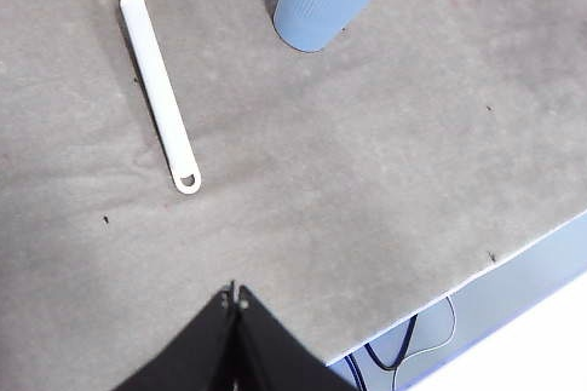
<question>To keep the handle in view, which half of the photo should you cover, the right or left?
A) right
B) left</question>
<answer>A</answer>
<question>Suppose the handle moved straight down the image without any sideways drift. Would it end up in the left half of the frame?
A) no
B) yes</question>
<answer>B</answer>
